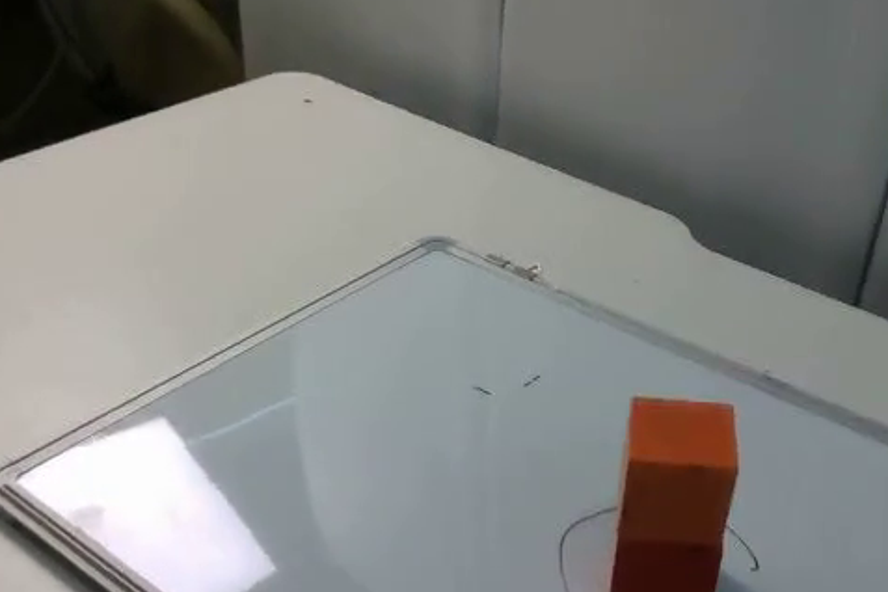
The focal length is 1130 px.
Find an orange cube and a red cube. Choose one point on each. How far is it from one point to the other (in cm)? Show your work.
Orange cube: pixel (680, 468), depth ≈ 50.2 cm
Red cube: pixel (669, 576), depth ≈ 54.0 cm
Difference in the image plane ≈ 5.3 cm
Depth difference = 54.0 − 50.2 = 3.8 cm
Total distance = √(difference in the image plane² + depth difference²) = √(5.3² + 3.8²) = 6.5 cm
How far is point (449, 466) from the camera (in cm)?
65.6
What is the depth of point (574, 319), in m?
0.790
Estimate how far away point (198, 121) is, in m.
1.056
